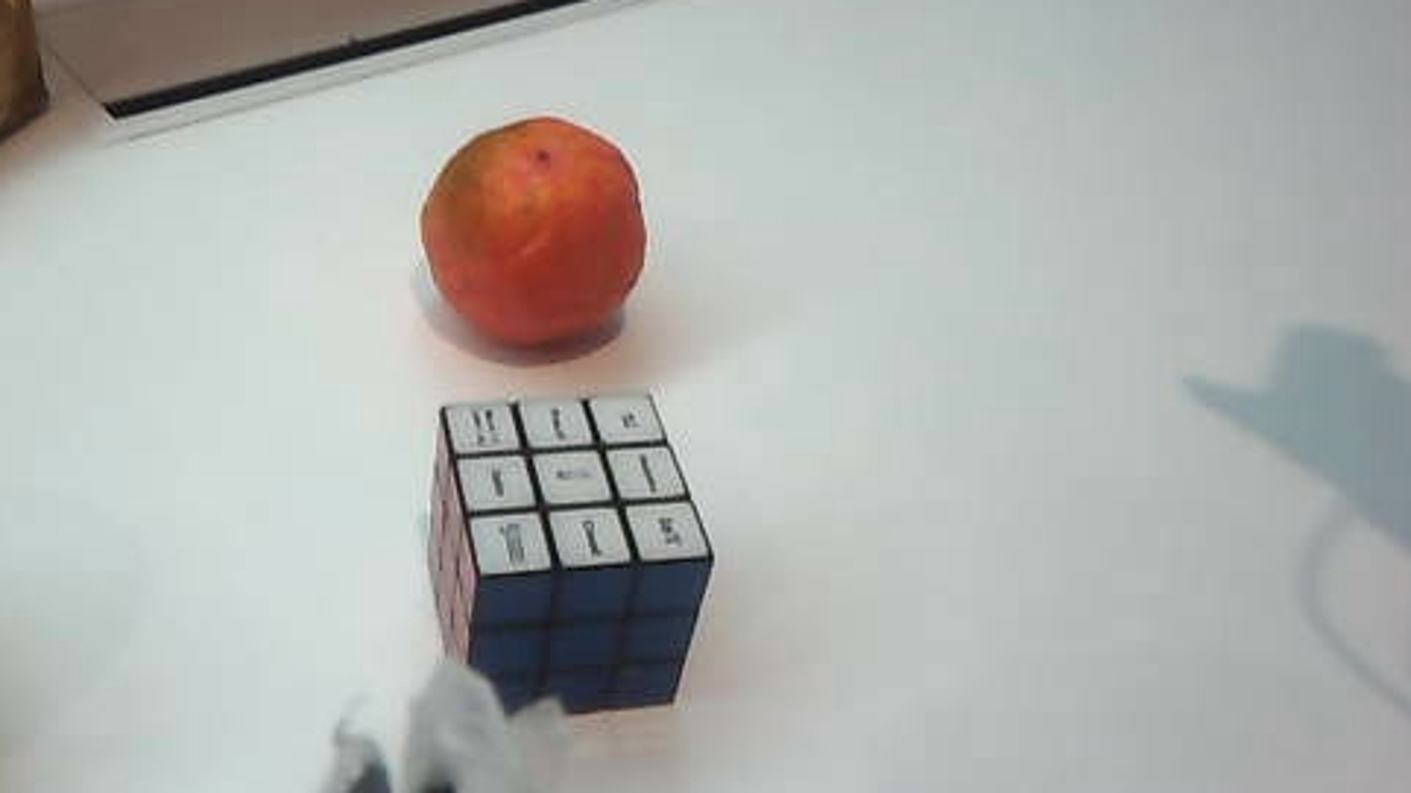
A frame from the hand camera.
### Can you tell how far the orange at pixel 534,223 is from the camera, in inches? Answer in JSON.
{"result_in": 15.9}

